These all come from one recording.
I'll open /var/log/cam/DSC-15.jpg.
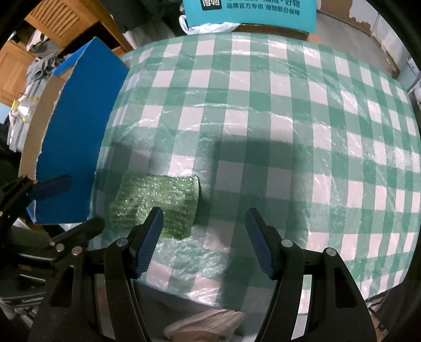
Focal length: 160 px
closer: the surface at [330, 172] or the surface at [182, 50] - The surface at [330, 172]
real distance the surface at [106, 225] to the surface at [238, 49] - 341 mm
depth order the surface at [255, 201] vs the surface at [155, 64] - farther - The surface at [155, 64]
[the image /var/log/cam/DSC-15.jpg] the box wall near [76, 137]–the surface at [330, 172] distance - 358 mm
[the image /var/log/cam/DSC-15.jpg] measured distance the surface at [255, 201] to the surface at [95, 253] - 162 mm
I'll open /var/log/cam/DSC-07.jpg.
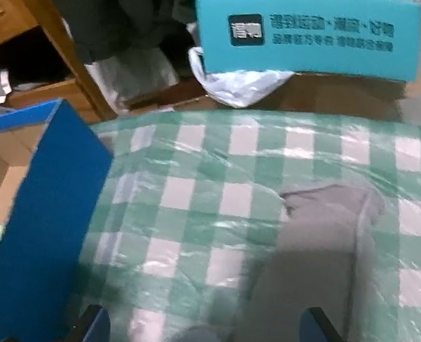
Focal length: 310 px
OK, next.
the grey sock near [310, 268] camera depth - 218 mm
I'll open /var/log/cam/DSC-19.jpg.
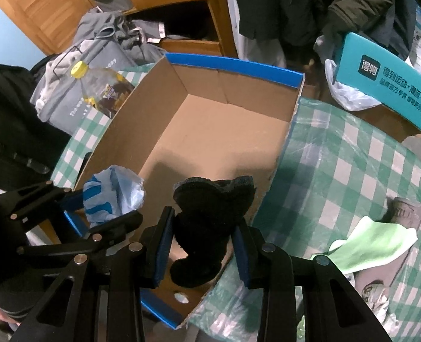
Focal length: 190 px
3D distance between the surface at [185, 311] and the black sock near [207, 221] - 140 mm
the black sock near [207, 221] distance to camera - 105 mm
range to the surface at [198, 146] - 316 mm
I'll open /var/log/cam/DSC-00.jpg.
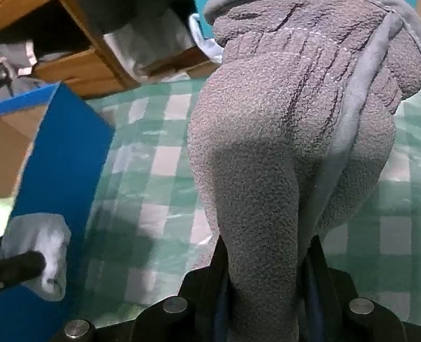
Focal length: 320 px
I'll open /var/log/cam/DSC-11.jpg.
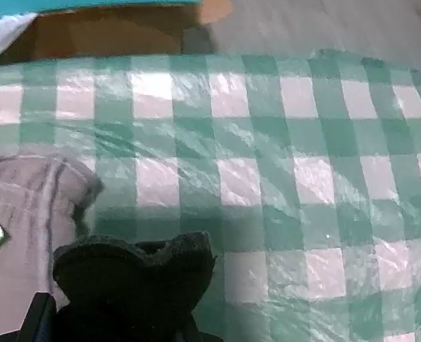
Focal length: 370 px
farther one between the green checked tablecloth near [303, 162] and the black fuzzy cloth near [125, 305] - The green checked tablecloth
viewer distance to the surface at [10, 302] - 173 mm
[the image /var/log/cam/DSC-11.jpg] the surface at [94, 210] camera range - 248 mm
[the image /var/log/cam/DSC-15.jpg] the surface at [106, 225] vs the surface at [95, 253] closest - The surface at [95, 253]
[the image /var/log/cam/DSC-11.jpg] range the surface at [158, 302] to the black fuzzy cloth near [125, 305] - 10 mm
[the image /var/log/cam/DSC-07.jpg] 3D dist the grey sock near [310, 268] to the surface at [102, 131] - 315 mm
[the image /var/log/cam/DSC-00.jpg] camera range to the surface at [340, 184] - 99 mm
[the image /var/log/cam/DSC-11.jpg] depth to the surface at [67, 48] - 472 mm
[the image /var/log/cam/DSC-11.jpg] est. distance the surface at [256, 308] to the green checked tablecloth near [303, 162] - 116 mm
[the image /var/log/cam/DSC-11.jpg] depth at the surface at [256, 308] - 236 mm
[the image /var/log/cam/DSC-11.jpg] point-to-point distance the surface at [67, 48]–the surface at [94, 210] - 324 mm
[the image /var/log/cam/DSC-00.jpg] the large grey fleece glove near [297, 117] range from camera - 91 mm
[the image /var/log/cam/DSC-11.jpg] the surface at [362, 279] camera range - 251 mm
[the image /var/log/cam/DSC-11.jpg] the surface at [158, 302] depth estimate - 97 mm
